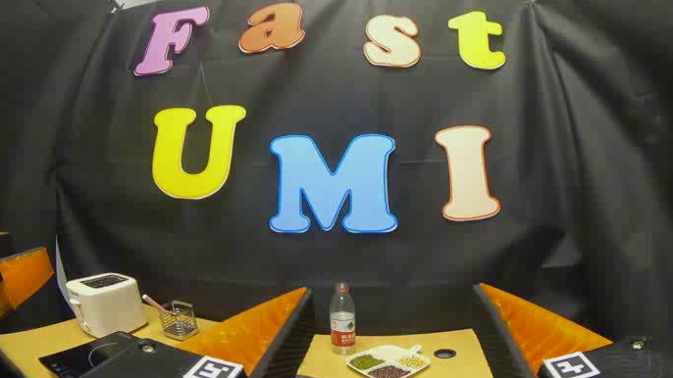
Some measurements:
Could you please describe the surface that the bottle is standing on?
It is standing on a yellowish, wood-coloured tabletop.
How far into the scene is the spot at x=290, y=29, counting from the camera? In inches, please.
About 37.6 inches
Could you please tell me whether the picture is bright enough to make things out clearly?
Yes, it's well lit.
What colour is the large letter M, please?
Blue
